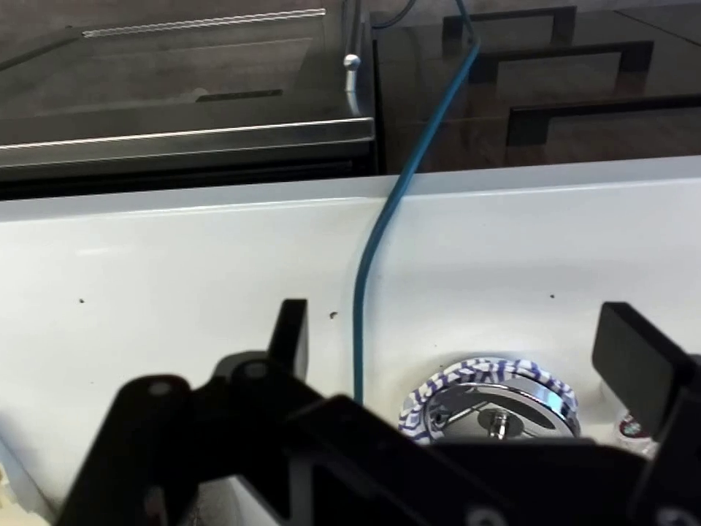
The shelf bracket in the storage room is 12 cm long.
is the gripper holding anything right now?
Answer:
Nothing visible between the fingers
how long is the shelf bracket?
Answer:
12 cm
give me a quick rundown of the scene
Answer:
A white surface runs across the view with a few small dark specks on it and a blue cable lying over it. Dark glossy panels, some with black bar handles, sit beyond its far edge. Near the black gripper there's a round shiny metal item with a blue and white patterned rim.
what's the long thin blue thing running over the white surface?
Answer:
A cable or cord
Based on this photo, what's the distance between the surface at (410, 115) and the lid near (498, 412)? (Unit: centimetres)
Answer:
About 30.5 centimeters
